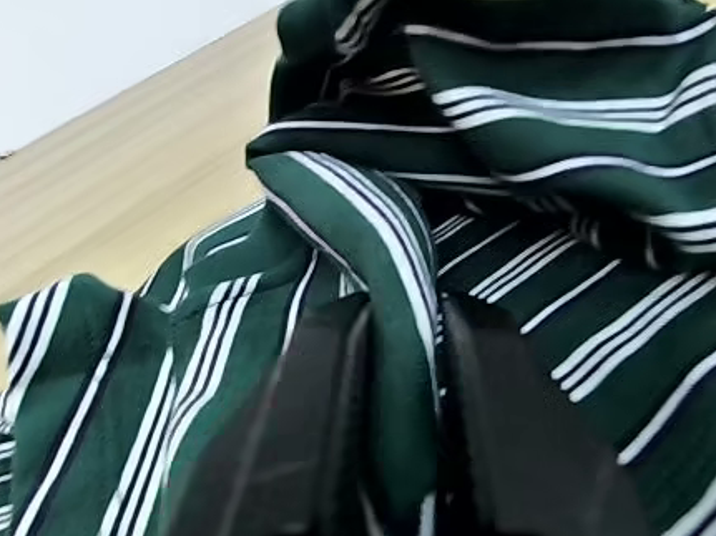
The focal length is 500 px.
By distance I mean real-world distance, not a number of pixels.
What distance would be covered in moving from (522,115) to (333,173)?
44mm

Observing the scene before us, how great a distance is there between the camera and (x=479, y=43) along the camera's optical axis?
0.367 feet

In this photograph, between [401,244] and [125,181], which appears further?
[125,181]

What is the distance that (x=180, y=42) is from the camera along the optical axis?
1.976 feet

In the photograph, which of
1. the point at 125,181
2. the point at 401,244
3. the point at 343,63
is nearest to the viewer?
the point at 401,244

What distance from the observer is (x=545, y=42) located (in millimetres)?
111

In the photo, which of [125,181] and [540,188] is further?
[125,181]

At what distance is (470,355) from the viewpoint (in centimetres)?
6.8

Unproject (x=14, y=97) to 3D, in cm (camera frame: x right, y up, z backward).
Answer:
(-36.0, 18.0, -55.1)

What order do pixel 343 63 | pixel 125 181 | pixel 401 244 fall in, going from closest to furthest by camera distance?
pixel 401 244, pixel 343 63, pixel 125 181

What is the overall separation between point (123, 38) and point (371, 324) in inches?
24.49

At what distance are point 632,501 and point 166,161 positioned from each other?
38.5 cm

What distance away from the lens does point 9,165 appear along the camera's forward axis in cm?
53.3

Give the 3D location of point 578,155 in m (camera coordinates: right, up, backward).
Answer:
(0.049, 0.025, -0.107)

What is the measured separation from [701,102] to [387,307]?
3.64 inches

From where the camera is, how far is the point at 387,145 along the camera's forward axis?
13.2cm

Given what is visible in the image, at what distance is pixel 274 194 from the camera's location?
0.12 metres

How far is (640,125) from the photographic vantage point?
111 mm

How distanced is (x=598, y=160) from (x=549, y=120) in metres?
0.01

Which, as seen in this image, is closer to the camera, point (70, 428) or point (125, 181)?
point (70, 428)

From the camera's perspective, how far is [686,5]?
4.51 inches

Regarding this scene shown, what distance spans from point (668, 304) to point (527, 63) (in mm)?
63

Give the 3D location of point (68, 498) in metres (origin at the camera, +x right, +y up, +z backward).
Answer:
(-0.071, -0.057, -0.130)
